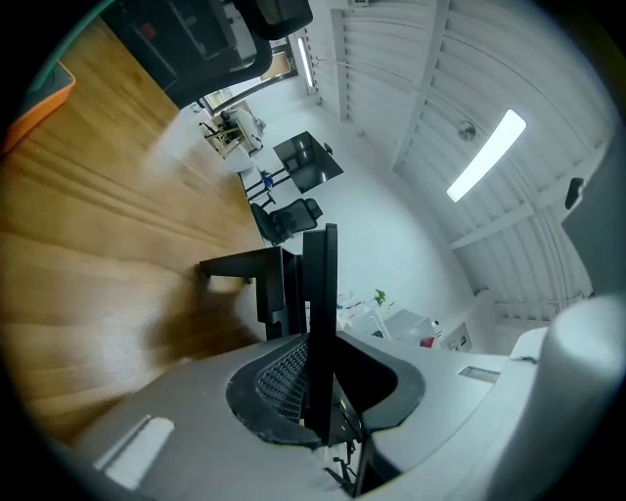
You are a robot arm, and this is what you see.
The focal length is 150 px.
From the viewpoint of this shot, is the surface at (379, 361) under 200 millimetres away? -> Yes.
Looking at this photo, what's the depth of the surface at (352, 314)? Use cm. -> 90.6
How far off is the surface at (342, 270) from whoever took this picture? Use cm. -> 188.2
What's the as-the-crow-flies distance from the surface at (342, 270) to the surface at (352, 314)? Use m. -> 0.998
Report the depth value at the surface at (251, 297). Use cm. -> 19.4
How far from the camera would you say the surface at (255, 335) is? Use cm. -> 15.6
